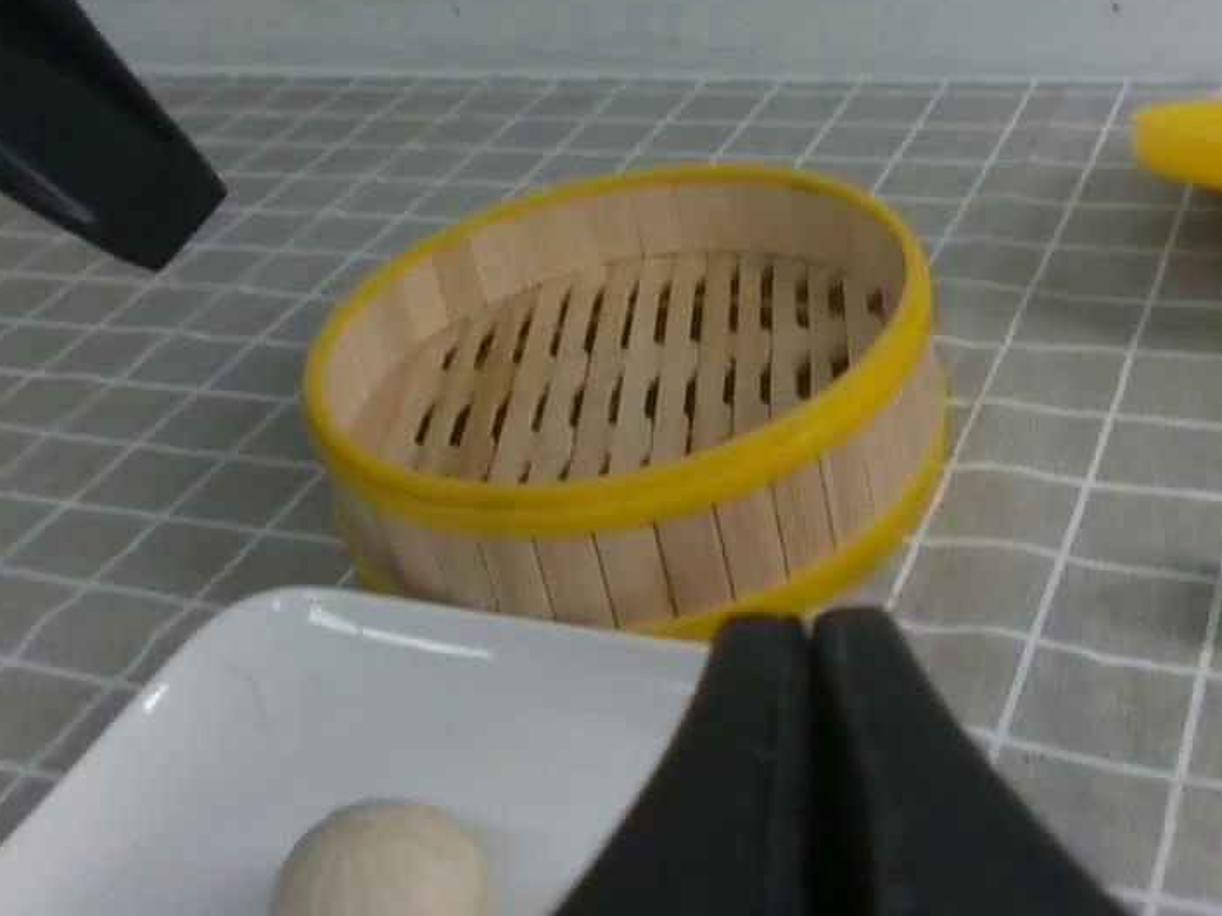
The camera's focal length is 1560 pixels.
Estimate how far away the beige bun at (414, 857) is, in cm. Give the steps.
True size ≈ 4.6 cm
Edges: (289, 857), (484, 857)
Apparent size = 484 − 289 = 195 px
Distance = focal length × true size / apparent size = 1560 × 4.6 / 195 = 36.8 cm
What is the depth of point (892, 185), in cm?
74.1
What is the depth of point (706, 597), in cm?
47.0
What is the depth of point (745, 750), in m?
0.092
